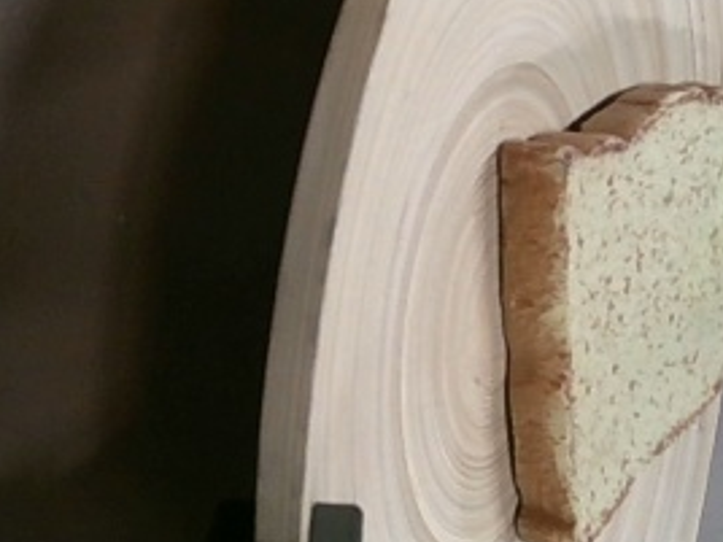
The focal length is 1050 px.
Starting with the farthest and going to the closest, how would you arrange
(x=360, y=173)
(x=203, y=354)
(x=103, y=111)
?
(x=203, y=354) > (x=103, y=111) > (x=360, y=173)

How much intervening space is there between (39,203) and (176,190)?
1.23 inches

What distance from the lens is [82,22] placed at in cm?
16.1

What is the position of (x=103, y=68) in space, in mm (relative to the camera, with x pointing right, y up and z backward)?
(-41, 32, -165)

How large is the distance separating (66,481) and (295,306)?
5.2 cm

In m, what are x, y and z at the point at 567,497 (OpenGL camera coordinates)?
(0.052, -0.057, -0.269)

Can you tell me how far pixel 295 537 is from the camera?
141 mm

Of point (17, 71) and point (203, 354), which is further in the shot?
point (203, 354)

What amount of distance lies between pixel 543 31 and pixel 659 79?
0.08 metres

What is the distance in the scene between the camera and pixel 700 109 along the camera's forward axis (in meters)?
0.31

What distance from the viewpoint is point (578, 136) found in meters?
0.27

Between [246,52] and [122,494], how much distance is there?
0.274ft

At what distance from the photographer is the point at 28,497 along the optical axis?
159 mm

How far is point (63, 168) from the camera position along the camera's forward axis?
160 millimetres

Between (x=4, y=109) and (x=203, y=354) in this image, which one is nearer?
(x=4, y=109)

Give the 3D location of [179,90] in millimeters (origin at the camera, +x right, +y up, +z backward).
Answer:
(-32, 32, -181)

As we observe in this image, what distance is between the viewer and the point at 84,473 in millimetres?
168

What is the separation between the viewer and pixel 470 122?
23.3 centimetres

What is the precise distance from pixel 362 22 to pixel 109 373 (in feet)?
0.23

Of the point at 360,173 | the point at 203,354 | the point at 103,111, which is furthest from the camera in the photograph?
the point at 203,354

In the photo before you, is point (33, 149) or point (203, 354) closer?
point (33, 149)

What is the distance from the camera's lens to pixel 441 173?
0.23 metres

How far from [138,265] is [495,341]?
11.3 cm
